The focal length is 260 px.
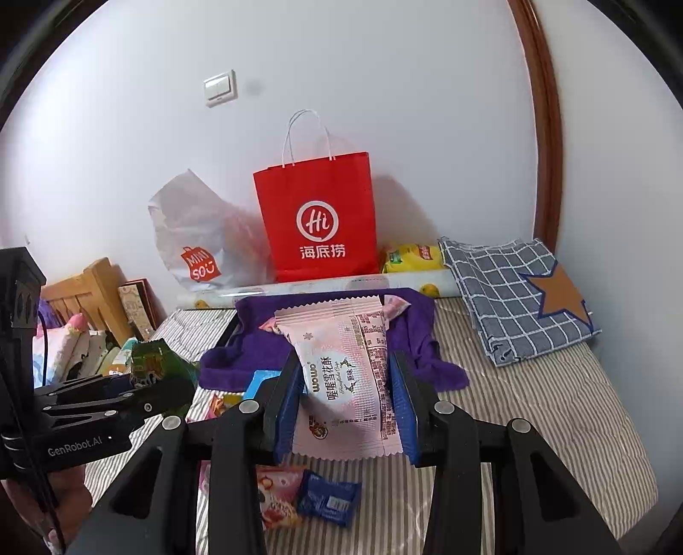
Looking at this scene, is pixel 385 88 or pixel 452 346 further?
pixel 385 88

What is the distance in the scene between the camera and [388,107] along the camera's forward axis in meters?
0.47

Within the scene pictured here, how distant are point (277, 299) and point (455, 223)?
17.92 inches

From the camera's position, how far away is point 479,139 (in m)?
0.49

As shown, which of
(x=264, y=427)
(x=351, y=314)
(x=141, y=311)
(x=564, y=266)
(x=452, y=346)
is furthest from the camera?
(x=141, y=311)

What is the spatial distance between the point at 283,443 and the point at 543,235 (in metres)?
0.75

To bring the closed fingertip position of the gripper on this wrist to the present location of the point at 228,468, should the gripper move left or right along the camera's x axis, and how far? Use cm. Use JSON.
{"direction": "left", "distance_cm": 3.0}

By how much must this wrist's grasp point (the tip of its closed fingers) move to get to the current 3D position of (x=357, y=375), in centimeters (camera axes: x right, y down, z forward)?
(0.3, -0.2, -2.6)

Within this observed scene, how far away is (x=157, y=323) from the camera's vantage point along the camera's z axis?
85.8cm

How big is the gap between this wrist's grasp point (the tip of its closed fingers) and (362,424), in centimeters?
3.6

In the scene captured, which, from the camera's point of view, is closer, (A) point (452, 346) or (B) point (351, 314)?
(B) point (351, 314)

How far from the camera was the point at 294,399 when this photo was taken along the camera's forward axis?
91 mm

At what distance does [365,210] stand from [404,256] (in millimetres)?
146

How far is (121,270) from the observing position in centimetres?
73.7

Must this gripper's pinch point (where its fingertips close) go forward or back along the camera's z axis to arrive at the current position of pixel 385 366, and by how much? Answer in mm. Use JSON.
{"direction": "back", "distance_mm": 22}

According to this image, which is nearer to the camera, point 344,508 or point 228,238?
point 344,508

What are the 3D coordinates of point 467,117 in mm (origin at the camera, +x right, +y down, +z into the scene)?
(279, -401, 464)

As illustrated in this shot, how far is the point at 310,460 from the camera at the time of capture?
25.1 centimetres

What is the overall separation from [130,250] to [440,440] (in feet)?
3.37

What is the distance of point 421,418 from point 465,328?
0.39 m

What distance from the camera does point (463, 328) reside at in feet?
1.37

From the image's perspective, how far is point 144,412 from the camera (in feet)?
0.33

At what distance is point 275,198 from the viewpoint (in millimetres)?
479

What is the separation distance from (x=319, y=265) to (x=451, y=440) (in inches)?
19.86

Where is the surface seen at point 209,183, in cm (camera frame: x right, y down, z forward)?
(-35.9, -27.9, 58.0)

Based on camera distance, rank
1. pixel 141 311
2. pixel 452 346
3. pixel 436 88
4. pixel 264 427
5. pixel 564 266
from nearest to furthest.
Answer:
pixel 264 427 < pixel 452 346 < pixel 436 88 < pixel 564 266 < pixel 141 311

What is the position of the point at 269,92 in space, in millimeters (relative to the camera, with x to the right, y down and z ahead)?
(-178, -459, 463)
